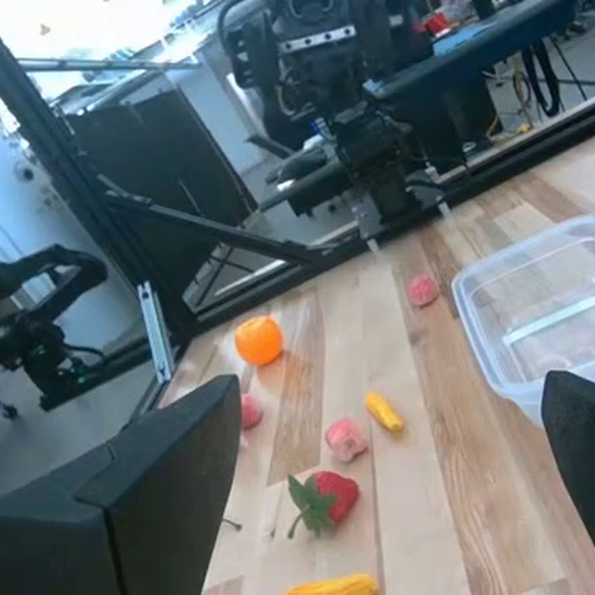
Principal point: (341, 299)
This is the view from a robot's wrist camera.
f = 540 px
[request] Starting at the gripper's fingertips, how far do you go along each camera axis (x forward, y right, z up) to get to the small yellow pepper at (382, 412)? Answer in mm as x, y, z.
[reply] (283, 18, -63)
